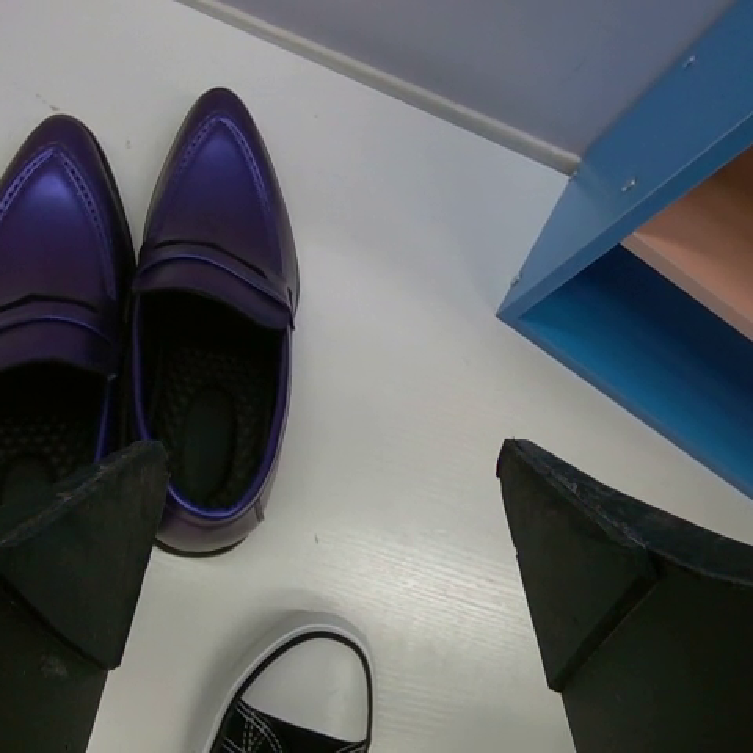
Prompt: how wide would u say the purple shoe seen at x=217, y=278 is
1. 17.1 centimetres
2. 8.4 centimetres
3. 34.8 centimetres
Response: 2

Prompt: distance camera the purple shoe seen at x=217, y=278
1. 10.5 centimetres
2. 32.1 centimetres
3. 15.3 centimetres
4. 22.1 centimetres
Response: 2

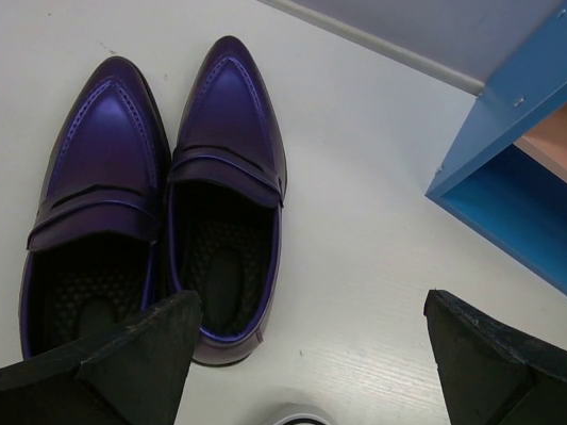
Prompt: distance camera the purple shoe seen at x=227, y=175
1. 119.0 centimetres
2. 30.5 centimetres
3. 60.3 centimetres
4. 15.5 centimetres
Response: 2

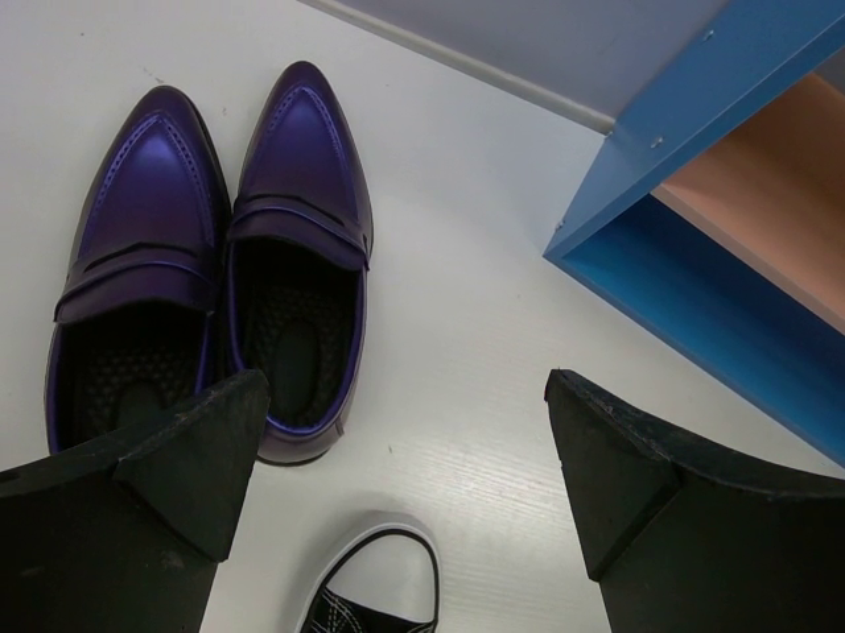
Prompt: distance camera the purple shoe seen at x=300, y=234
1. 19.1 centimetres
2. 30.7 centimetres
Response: 2

